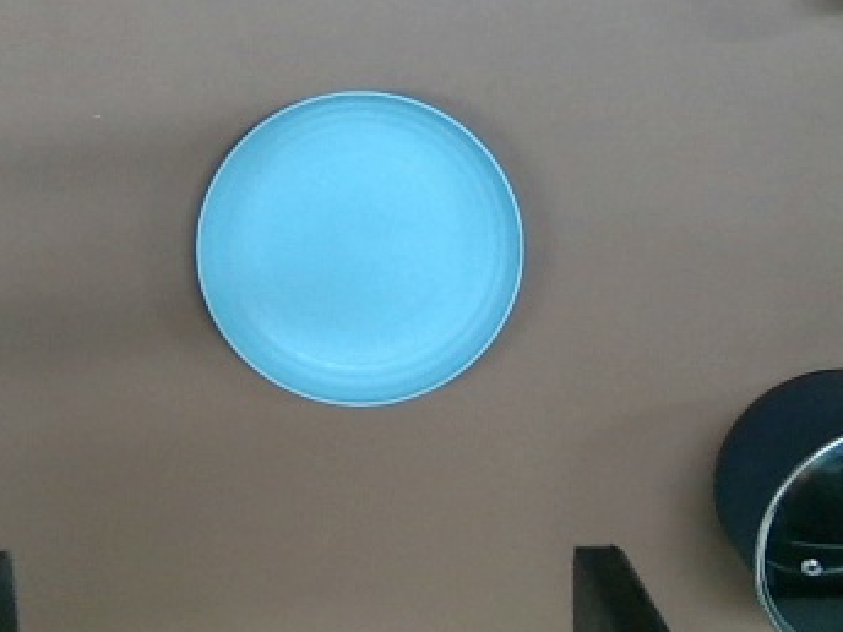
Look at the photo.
Prompt: How far must I push the gripper forward so the fingertips line up with the blue plate located at (359, 248)?
a) 62.3 centimetres
b) 43.6 centimetres
Response: b)

Prompt: Lateral shift needed to align the end effector with the blue plate located at (359, 248) (cm)?
Response: 1.3 centimetres to the right

